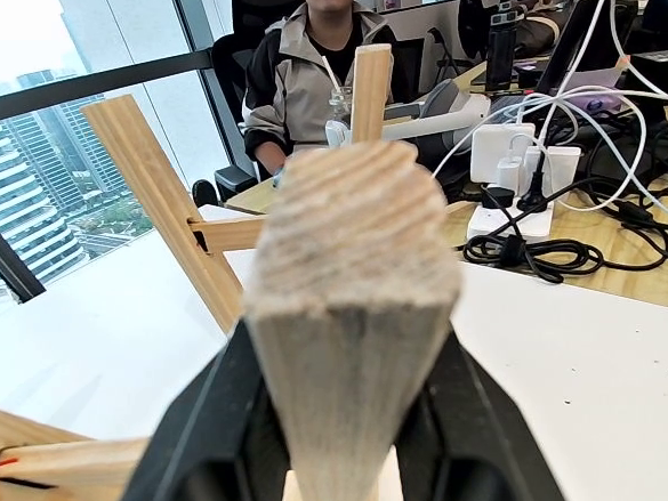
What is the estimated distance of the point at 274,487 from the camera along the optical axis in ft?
0.22

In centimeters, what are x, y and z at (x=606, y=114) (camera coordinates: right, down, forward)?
(39.5, -19.6, 50.8)

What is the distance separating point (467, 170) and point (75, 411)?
1.878 ft

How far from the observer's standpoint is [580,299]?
1.042 feet

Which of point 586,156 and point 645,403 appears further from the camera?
point 586,156

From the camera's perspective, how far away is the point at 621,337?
10.81 inches

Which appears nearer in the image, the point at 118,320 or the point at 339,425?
the point at 339,425

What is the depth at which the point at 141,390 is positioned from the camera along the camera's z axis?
31.4cm

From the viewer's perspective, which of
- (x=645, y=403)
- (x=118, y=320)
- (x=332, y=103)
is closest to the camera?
(x=645, y=403)

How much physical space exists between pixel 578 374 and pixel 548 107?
351mm

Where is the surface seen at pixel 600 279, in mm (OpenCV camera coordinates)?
(271, 29, 345)

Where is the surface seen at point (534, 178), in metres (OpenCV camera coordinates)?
(0.250, -0.089, 0.434)

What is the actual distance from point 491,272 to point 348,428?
350 mm

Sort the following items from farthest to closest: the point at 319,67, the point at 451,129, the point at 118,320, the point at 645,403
the point at 319,67 → the point at 451,129 → the point at 118,320 → the point at 645,403

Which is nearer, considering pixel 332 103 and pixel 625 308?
pixel 625 308

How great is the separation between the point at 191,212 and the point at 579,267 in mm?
375

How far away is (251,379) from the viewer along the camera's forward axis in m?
0.06

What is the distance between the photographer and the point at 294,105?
107.7cm

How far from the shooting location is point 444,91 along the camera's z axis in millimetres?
594

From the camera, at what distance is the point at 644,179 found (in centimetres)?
47.1

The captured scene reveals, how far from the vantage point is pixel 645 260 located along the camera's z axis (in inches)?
14.09

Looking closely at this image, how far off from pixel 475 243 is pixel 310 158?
38.1 cm

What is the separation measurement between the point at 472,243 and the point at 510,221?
49 millimetres
